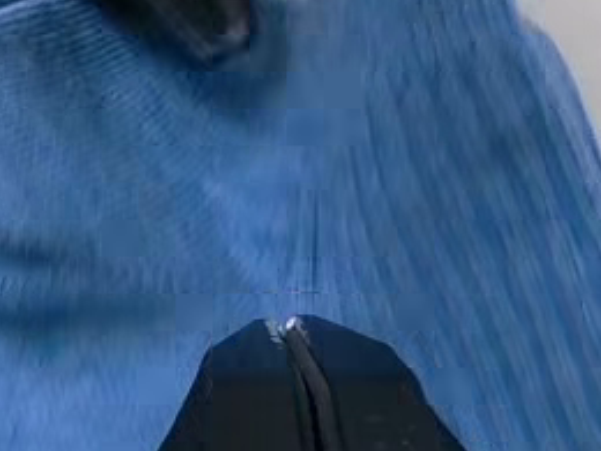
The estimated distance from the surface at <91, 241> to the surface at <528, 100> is 2 inches.
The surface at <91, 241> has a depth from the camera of 4 inches.
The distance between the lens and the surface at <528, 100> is 4 inches.
